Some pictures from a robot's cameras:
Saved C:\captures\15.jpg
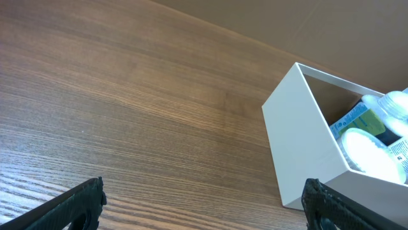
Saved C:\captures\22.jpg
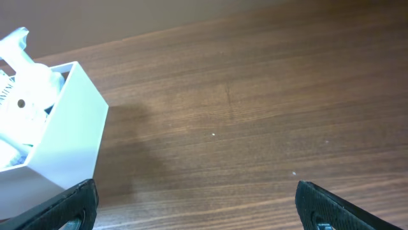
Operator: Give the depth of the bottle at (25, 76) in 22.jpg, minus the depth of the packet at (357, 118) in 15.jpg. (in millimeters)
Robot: -71 millimeters.
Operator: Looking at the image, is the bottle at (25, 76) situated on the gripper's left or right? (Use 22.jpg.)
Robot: Left.
